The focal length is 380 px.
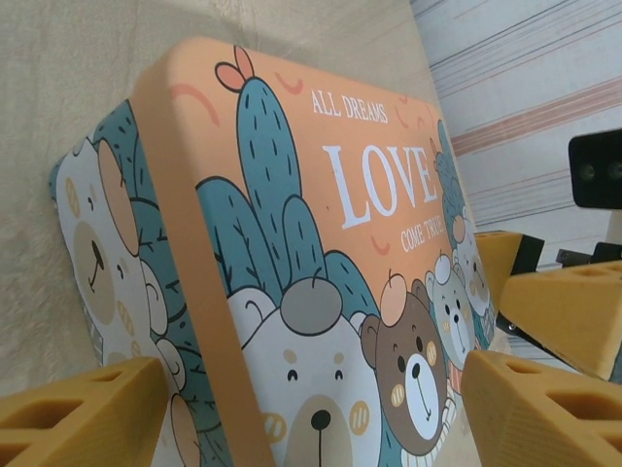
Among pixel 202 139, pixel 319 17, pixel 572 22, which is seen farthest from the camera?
pixel 572 22

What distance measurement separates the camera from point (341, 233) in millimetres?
103

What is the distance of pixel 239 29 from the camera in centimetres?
20.4

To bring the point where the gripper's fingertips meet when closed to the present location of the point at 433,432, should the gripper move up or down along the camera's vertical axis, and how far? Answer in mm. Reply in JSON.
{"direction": "down", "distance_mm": 31}

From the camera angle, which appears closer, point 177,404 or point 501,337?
point 177,404

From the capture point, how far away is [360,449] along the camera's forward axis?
92 millimetres

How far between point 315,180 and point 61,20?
11.1 centimetres

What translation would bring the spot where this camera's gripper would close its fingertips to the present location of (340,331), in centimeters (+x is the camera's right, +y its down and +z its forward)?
(0.8, -0.9, 0.1)

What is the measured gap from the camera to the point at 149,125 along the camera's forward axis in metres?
0.079

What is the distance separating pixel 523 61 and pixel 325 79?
483 mm

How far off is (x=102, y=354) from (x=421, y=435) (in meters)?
0.101

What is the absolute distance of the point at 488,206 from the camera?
53.9 cm

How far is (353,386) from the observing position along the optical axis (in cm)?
9.5

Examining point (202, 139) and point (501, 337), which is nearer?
point (202, 139)

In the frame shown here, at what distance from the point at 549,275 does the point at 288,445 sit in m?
0.121

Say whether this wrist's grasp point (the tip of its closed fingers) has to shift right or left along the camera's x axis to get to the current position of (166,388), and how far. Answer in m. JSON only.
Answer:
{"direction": "left", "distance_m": 0.036}

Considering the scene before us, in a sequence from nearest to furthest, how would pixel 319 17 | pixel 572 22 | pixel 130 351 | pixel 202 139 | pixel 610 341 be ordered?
pixel 202 139 → pixel 130 351 → pixel 610 341 → pixel 319 17 → pixel 572 22

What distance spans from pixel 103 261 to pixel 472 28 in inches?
21.82

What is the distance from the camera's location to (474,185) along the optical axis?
1.780 feet

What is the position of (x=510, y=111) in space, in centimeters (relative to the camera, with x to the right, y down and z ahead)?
(26.9, -15.8, 49.7)

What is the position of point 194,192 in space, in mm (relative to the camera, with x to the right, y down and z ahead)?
(-22, -8, 73)

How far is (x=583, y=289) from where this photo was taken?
13.1 centimetres

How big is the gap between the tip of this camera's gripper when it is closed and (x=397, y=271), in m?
0.047

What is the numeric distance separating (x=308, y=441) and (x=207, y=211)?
0.052 meters

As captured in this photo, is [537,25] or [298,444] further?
[537,25]

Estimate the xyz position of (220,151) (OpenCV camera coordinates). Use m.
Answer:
(-0.018, -0.016, 0.077)

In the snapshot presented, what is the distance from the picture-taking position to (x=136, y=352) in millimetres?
102
